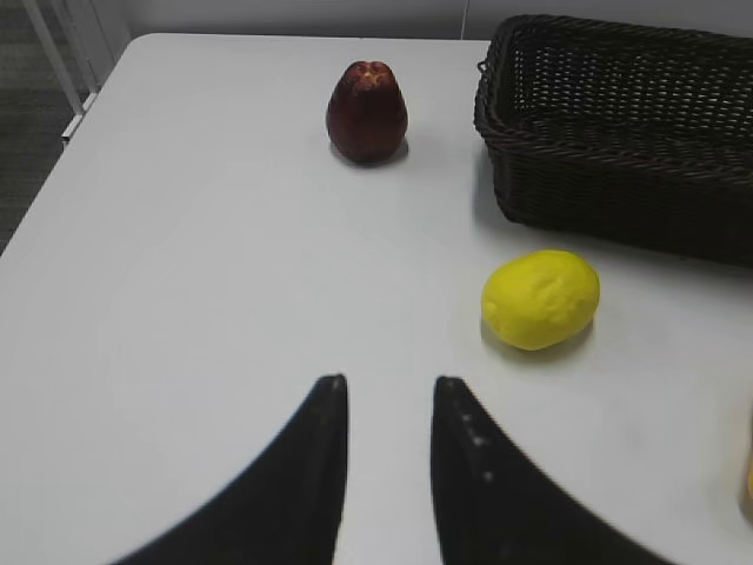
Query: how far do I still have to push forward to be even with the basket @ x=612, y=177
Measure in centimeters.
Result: That'd be 28.3cm.
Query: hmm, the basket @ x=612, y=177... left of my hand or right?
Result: For the basket @ x=612, y=177, it's right.
